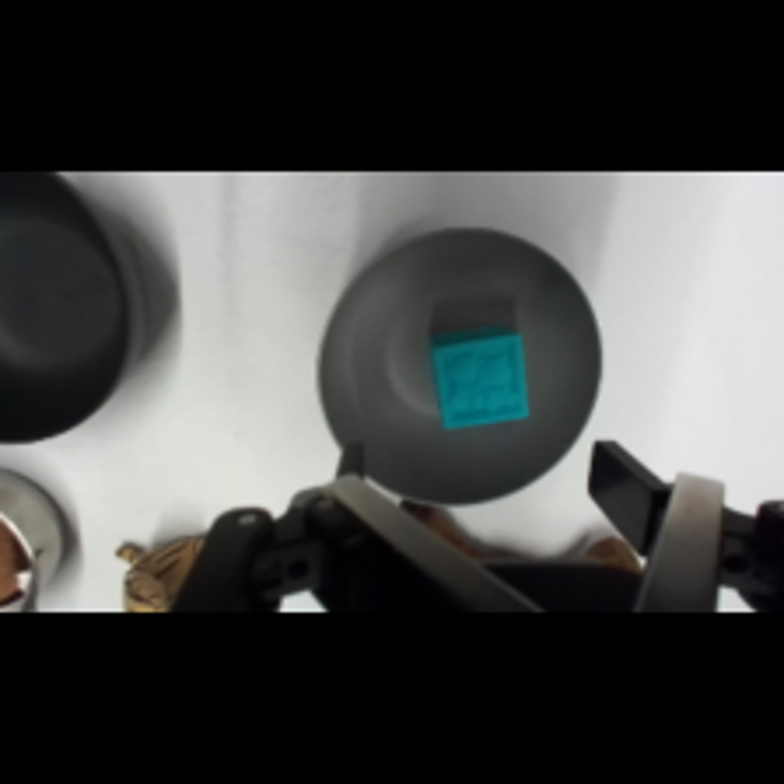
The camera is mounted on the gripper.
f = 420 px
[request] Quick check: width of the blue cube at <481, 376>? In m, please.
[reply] 0.055 metres
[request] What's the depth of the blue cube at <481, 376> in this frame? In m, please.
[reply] 0.280 metres
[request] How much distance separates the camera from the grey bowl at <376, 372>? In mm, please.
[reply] 312 millimetres
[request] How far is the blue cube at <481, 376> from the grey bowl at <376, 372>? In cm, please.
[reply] 7.8 centimetres
